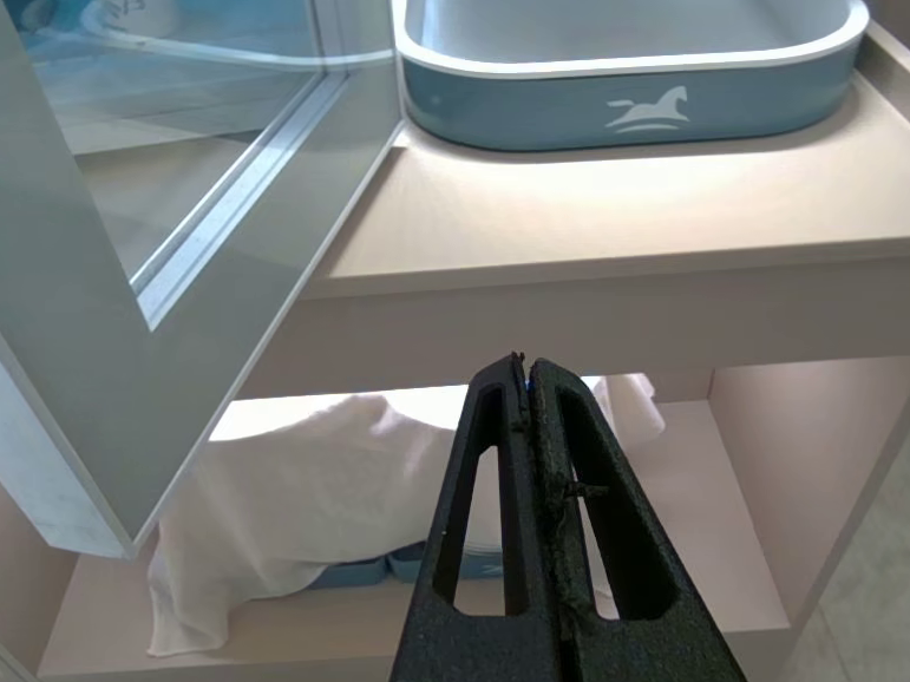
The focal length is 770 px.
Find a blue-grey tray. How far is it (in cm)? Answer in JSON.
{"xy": [626, 70], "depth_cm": 49.6}
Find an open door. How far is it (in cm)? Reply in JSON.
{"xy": [1, 295], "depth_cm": 22.0}
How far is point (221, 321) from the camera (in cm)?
34.4
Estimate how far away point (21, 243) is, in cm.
22.6
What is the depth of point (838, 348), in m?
0.517
